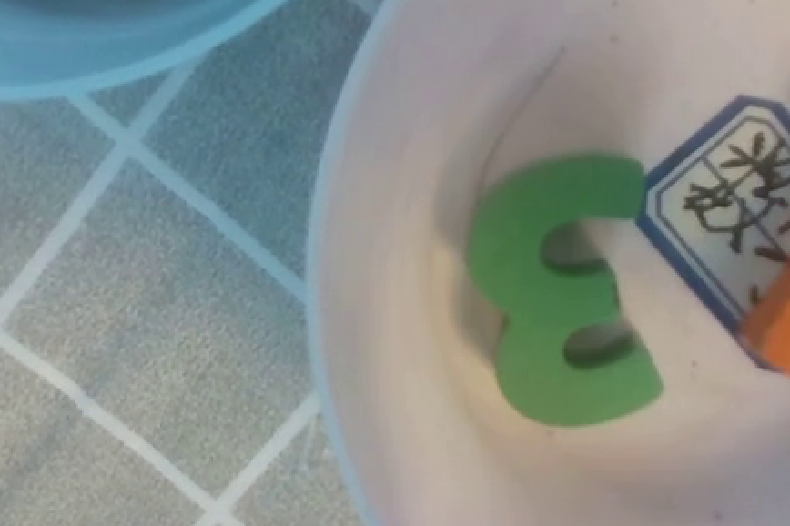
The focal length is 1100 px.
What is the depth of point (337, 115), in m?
0.121
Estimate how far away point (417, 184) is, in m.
0.152
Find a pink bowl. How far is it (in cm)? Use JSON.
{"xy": [408, 506], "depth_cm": 14.2}
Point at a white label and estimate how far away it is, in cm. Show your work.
Location: (736, 197)
Edges: (688, 140), (787, 257)
Apparent size = sqrt((787 - 688)^2 + (257 - 140)^2) = 153 px
Actual size: about 2.3 cm
Depth = focal length * actual size / apparent size = 1100 * 2.3 / 153 = 16.5 cm
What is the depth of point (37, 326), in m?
0.184
